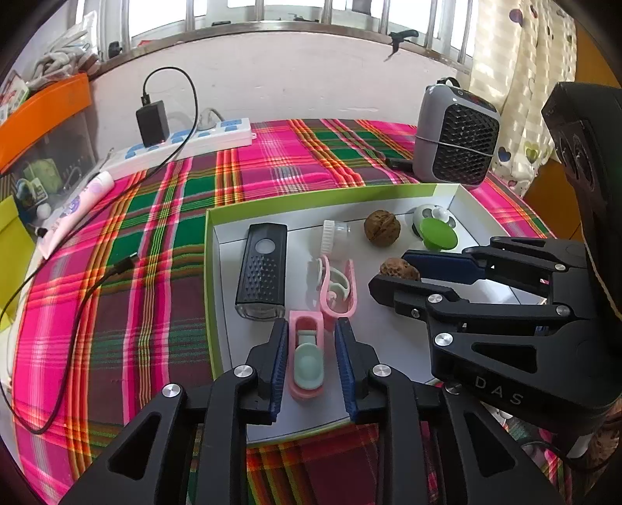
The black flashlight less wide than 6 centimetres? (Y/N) Y.
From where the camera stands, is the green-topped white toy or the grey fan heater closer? The green-topped white toy.
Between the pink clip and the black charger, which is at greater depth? The black charger.
